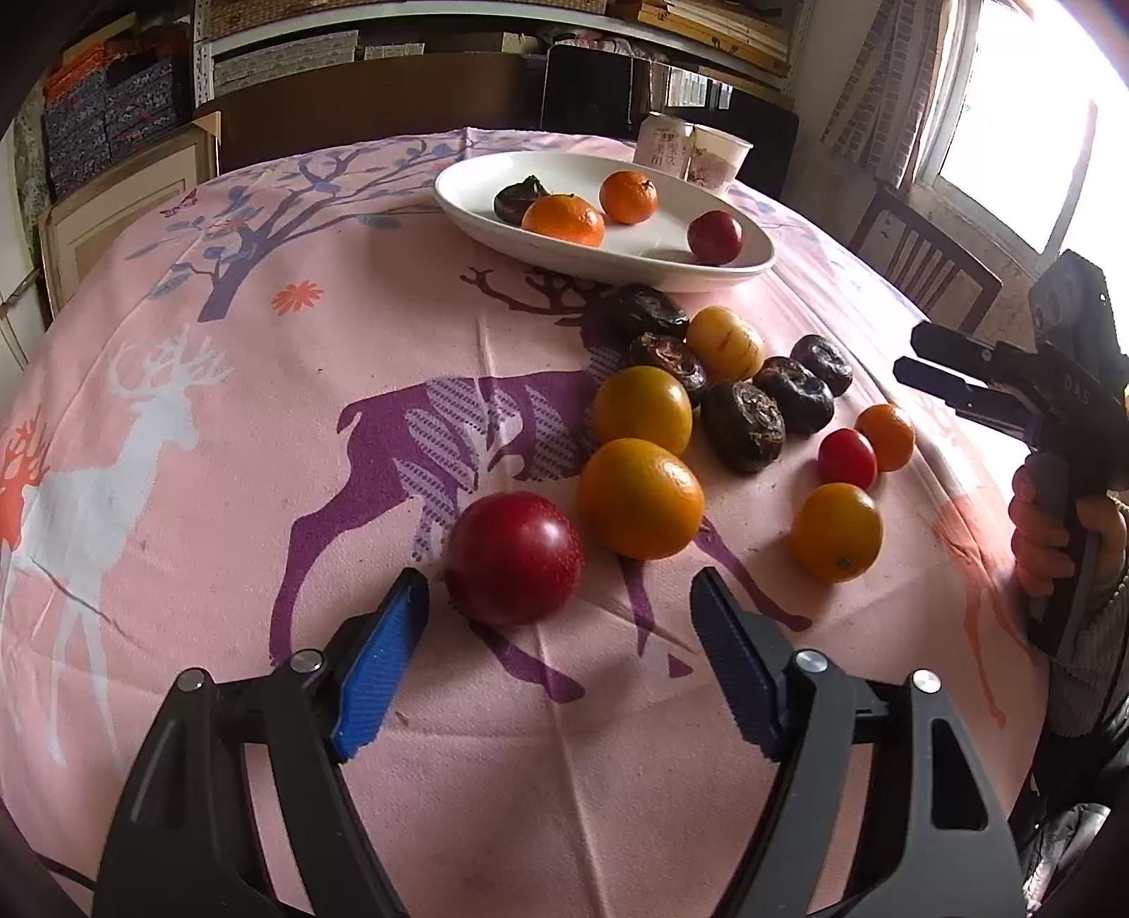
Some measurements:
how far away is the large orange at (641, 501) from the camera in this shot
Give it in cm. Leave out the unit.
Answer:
12
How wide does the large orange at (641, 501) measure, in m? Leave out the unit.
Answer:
0.04
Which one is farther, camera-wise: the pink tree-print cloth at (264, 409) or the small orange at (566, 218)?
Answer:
small orange
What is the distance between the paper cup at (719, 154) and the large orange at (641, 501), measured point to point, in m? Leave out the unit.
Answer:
0.48
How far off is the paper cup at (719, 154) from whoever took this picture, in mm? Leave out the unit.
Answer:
383
